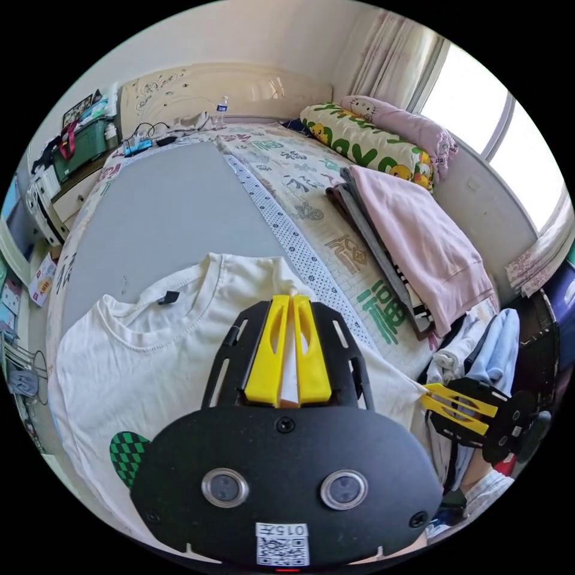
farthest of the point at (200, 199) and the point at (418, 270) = The point at (200, 199).
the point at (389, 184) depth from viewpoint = 36.7 cm.
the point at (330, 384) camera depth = 6.4 cm.
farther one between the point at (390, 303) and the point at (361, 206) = The point at (361, 206).
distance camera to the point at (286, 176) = 48.7 cm.
